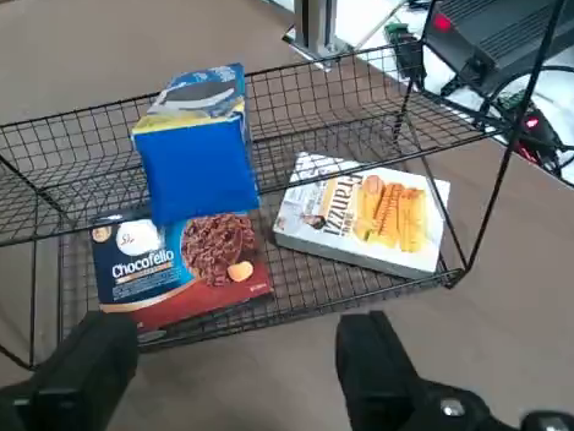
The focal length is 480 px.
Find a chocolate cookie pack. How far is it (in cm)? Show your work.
Location: (170, 273)
Endpoints: (97, 276), (258, 255)
Span in pixels = √((258 − 97)² + (276 − 255)²) = 162 px
Actual span ≈ 15.3 cm
Distance from the camera = focal length × actual span / span in pixels = 480 × 15.3 / 162 = 45.3 cm
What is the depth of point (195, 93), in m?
0.312
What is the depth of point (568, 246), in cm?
48.5
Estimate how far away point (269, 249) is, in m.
0.503
